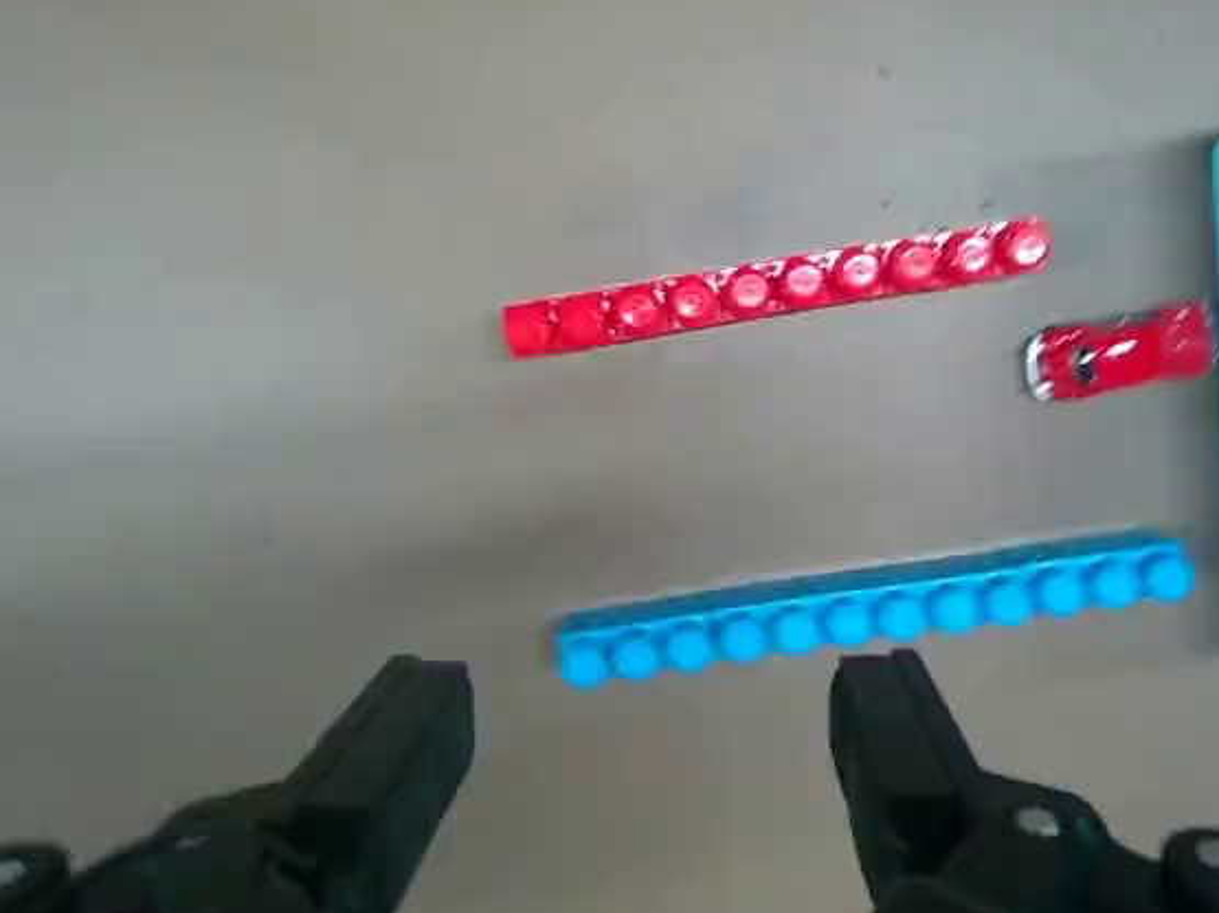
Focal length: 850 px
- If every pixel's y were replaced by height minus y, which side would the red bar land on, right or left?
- right
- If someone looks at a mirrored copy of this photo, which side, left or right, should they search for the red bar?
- left
